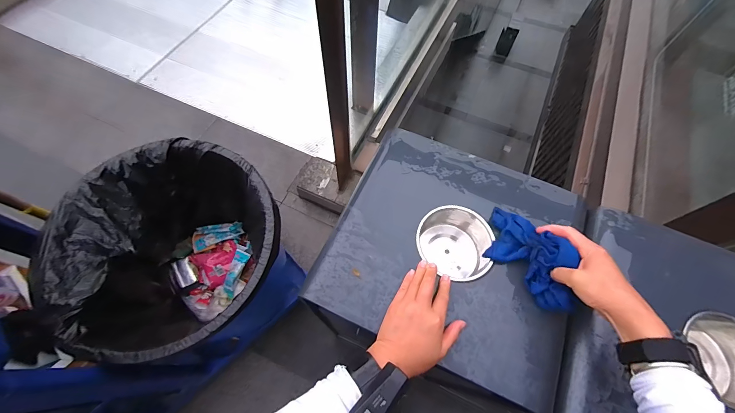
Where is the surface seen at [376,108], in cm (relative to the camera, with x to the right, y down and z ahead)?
(4.8, -51.0, 162.4)

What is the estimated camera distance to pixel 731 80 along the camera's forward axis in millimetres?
1170

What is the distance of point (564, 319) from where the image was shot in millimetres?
466

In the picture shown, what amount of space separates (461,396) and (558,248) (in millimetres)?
954

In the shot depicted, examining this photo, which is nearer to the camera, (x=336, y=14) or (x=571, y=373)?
(x=571, y=373)

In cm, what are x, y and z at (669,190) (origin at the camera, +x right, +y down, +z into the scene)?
(137.3, -7.5, 141.2)

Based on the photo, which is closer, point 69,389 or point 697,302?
point 697,302

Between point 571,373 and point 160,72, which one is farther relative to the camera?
point 160,72

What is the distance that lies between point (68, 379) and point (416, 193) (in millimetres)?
705

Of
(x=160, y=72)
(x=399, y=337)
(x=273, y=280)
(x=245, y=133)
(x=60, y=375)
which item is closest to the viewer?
(x=399, y=337)

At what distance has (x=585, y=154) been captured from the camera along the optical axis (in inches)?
68.45

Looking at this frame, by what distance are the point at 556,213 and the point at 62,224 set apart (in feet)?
3.46

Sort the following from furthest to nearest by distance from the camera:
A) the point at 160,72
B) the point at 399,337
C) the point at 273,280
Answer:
the point at 160,72
the point at 273,280
the point at 399,337

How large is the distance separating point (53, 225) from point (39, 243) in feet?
0.21

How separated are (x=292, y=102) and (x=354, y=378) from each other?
6.404 feet

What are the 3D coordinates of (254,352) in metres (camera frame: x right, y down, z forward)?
(-0.448, 0.578, 1.233)

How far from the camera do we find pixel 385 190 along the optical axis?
54.4cm

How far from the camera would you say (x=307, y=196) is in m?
1.44

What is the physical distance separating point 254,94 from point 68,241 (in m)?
1.47

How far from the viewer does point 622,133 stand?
161.4 cm

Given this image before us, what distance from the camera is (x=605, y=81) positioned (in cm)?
194.5

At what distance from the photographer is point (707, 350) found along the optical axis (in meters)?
0.50

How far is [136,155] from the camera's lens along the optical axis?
2.639 feet
